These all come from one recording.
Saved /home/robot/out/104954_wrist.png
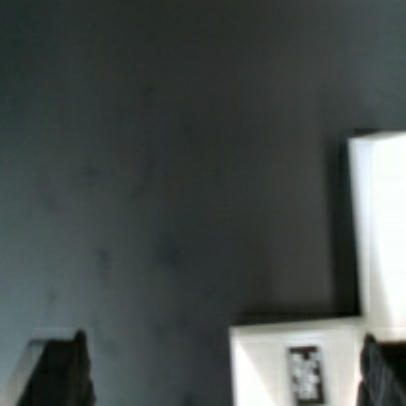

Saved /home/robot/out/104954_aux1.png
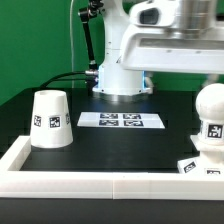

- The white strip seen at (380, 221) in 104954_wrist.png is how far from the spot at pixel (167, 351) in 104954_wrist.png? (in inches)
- 5.4 inches
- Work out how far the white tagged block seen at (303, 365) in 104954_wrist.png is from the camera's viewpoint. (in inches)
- 7.4 inches
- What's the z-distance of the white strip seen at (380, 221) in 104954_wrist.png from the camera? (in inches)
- 6.6 inches
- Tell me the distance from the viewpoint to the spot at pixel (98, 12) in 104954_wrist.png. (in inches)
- 7.6 inches
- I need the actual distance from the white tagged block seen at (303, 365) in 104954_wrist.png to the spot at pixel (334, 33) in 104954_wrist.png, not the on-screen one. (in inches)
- 4.6 inches
